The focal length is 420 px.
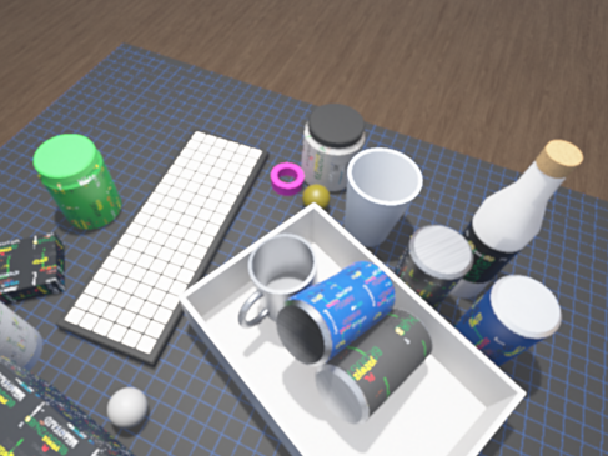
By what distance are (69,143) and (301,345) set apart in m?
0.378

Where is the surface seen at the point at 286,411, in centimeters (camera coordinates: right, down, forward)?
(-2.0, 20.1, 45.0)

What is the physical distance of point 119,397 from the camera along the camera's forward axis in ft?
1.345

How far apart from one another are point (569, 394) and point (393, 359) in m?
0.240

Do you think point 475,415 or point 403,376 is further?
point 475,415

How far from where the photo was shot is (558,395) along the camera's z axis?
48.9 cm

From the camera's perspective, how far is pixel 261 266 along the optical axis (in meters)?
0.476

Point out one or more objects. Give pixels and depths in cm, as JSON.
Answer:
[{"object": "box", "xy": [23, 267], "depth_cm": 49.2}, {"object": "ball", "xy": [126, 407], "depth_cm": 40.5}]

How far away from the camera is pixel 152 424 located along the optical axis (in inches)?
17.06

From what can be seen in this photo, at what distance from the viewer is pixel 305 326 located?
37.1 cm

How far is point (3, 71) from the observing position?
1.936m

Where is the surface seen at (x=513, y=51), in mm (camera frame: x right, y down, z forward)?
(1098, -922, 2305)

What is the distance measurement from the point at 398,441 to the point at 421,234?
22.1 centimetres

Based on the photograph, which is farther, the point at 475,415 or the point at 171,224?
the point at 171,224

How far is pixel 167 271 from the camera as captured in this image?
1.703 feet

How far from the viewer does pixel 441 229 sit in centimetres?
45.8

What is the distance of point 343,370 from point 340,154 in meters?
0.292
